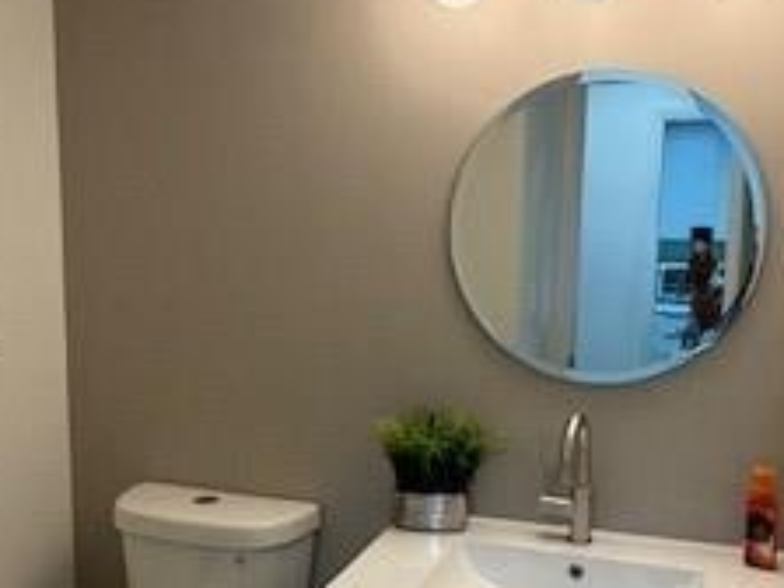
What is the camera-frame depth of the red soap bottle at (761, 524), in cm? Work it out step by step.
Edge pixels: (761, 465), (761, 571)
Actual size parallel to the image plane: about 19.6 cm
Size in pixels = 571 - 465 = 106 px
Focal length: about 950 px
Depth = focal length * actual size / size in pixels = 950 * 19.6 / 106 = 175.7 cm
